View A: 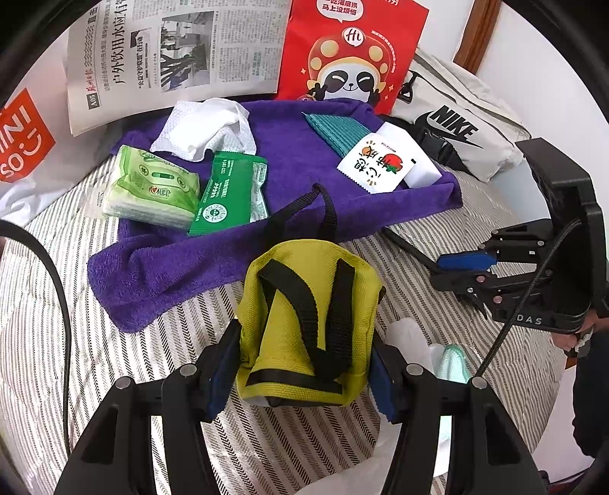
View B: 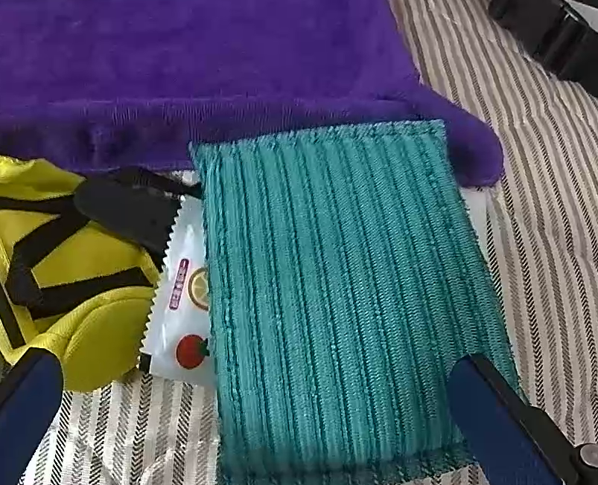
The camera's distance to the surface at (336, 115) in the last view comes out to 7.2 in.
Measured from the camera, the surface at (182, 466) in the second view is 5.9 in away.
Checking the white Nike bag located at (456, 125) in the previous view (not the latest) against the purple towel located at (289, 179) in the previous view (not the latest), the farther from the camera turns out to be the white Nike bag.
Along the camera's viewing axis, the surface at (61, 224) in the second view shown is 6.3 in out.
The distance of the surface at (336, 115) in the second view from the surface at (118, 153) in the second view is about 3.9 in.
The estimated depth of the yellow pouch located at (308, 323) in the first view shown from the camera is 3.5 in.
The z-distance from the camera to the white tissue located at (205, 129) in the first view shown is 7.6 in.
